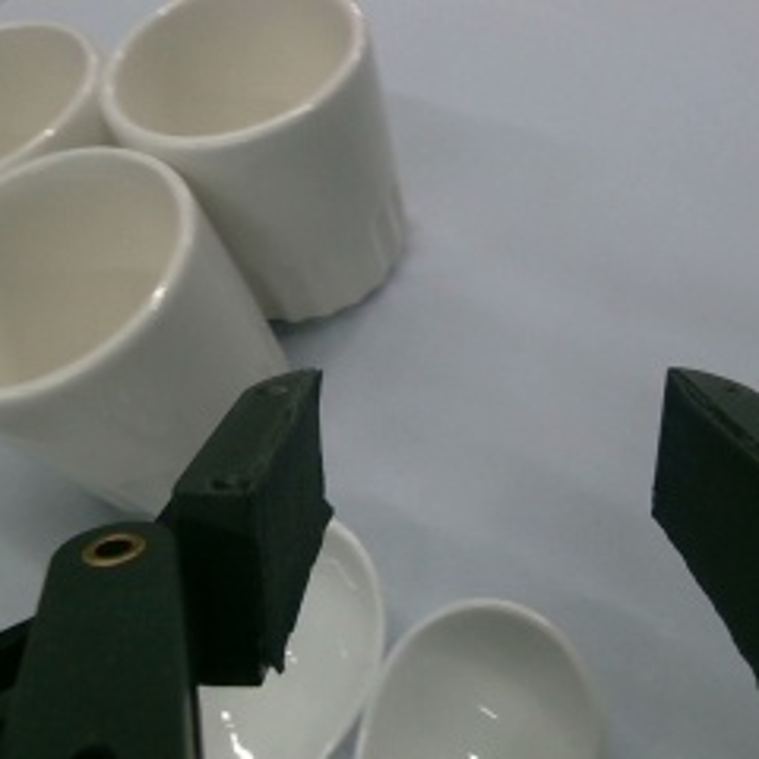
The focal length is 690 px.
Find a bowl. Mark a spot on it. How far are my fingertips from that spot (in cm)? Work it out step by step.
Where the fingertips would meet: at (488, 419), depth ≈ 11.2 cm
Bowl: at (485, 687), depth ≈ 13.2 cm
Ahead = object depth − fingertip depth = 13.2 − 11.2 = 2.0 cm
Right of the fingertips ≈ 0.1 cm
Down from the fingertips ≈ 5.3 cm
Distance = √(ahead² + right² + down²) = √(2.0² + 0.1² + 5.3²) = 5.7 cm
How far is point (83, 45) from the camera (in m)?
0.168
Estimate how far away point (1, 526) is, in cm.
18.2
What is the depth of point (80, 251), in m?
0.161
